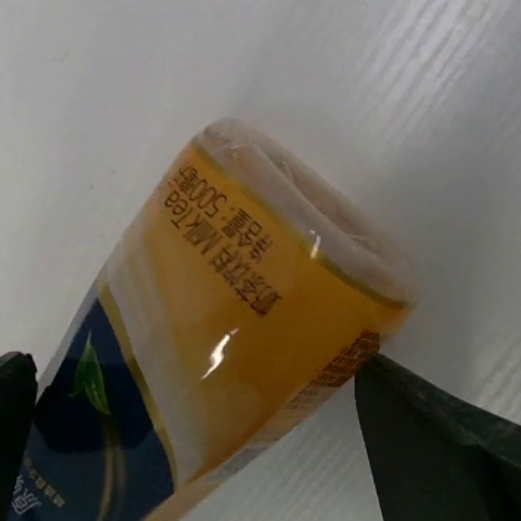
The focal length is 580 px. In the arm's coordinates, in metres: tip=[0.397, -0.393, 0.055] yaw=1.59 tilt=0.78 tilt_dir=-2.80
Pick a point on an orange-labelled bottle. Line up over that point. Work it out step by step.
Orange-labelled bottle: pixel (245, 315)
Going straight down, the gripper lands at: (196, 356)
Offset right in the image ≈ 0.022 m
Offset up in the image ≈ 0.019 m
Image right, in the arm's axes = (cos(yaw), sin(yaw)) = (cos(1.59), sin(1.59)) = (-0.019, 1.000)
Image up, in the arm's axes = (-sin(yaw), cos(yaw)) = (-1.000, -0.019)
Move = offset right × image right + offset up × image up = 0.022 × (-0.019, 1.000) + 0.019 × (-1.000, -0.019) = (-0.019, 0.022) m
Goal = tip + move = (0.397, -0.393) + (-0.019, 0.022) = (0.378, -0.371) m
Length of the move = √((-0.019)² + 0.022²) = 0.029 m
Already lined up (within 0.02 m)? 0.029 ≥ 0.02, so no
